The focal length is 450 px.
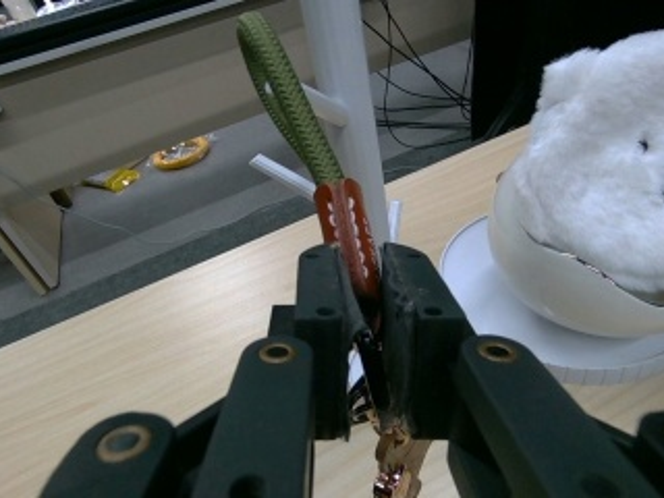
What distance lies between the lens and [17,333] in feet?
4.582

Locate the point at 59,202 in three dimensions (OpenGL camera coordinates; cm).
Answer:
(-119.1, 20.4, -192.9)

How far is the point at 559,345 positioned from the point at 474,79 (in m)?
1.277

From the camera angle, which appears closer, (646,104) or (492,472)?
(492,472)

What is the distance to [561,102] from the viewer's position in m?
0.226

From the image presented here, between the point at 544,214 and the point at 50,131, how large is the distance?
1454mm

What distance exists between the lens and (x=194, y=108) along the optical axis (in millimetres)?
1452

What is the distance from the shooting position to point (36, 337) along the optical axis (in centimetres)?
39.0

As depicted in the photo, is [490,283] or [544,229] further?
[490,283]

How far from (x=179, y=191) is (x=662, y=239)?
6.255 ft

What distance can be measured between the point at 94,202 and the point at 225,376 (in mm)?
1946

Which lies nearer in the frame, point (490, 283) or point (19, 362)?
point (490, 283)

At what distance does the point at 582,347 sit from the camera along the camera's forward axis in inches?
10.81

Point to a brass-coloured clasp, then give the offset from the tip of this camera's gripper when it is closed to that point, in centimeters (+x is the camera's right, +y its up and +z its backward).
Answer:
[399, 463], offset (0.7, -3.9, 1.6)

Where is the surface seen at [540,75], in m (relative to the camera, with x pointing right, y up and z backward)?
(0.577, 0.481, -1.253)

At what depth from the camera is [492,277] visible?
33.3cm

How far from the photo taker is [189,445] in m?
0.066

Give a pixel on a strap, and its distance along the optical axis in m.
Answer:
(351,233), 0.109 m

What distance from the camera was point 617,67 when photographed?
21.9cm

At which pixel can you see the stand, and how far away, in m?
(345, 115), 0.168 m
